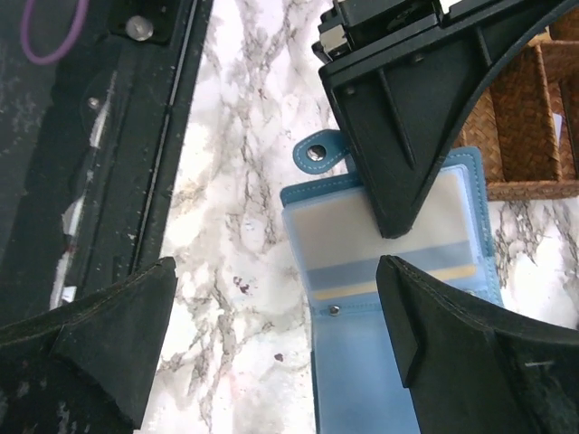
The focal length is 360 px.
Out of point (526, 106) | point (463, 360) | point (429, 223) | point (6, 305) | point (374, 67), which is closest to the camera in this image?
point (463, 360)

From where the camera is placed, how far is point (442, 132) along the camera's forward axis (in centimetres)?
15.2

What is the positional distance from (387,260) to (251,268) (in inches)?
9.93

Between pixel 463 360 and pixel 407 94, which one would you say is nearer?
pixel 463 360

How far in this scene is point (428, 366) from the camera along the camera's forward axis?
0.100m

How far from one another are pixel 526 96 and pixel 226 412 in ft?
1.496

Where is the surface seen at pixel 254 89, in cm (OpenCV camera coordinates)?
(-4.4, -15.2, 41.1)

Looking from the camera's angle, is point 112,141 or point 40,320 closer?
point 40,320

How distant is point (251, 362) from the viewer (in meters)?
0.363

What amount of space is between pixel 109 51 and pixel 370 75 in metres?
0.375

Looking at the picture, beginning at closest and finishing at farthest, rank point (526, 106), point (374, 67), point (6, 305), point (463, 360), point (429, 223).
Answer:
point (463, 360), point (374, 67), point (429, 223), point (6, 305), point (526, 106)

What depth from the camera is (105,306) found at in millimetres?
94

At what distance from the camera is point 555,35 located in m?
0.444

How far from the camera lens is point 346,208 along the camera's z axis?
7.20 inches

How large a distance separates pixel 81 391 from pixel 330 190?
137 millimetres

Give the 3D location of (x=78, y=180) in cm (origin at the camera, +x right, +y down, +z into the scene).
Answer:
(-22.8, -4.2, 37.4)

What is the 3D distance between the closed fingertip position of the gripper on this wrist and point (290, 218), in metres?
0.048

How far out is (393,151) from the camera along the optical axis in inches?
6.28

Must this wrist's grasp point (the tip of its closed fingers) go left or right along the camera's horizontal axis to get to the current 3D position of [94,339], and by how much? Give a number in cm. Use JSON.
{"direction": "left", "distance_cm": 4.4}

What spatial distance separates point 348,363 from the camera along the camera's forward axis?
0.604 feet

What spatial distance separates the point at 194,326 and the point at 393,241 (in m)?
0.257

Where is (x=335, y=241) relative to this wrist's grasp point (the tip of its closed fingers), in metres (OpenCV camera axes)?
(0.028, -0.008, 0.040)

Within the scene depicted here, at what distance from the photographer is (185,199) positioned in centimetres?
38.4

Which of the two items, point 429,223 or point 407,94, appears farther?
point 429,223

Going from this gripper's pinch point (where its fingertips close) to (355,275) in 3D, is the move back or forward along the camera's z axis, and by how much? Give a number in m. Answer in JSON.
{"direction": "forward", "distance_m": 0.043}

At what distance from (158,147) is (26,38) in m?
0.194

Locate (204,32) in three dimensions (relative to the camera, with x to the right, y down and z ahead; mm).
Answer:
(-105, -223, 417)
